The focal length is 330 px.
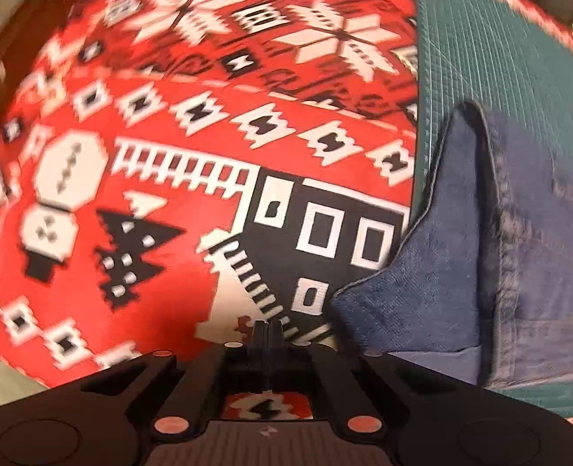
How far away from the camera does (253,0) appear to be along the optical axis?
225mm

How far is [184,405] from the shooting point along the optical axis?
63 millimetres

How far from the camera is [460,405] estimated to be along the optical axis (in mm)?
60

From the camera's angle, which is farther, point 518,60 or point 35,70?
point 518,60

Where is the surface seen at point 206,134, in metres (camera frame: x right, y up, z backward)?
(-0.050, 0.063, -0.198)

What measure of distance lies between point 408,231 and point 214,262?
0.395ft

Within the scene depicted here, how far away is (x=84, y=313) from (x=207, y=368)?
0.135 metres

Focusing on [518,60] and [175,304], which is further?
[518,60]

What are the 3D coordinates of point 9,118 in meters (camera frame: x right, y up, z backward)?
(-0.230, 0.102, -0.189)

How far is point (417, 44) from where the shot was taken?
0.229 metres

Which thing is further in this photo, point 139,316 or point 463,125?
point 463,125

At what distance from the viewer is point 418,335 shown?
185 mm

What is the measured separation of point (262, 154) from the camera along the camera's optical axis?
0.650 feet

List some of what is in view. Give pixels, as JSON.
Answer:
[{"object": "mat", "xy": [503, 57]}]

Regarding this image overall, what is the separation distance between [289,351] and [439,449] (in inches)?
2.70

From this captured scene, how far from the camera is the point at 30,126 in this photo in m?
0.189

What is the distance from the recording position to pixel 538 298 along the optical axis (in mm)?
192

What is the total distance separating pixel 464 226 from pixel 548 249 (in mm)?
86
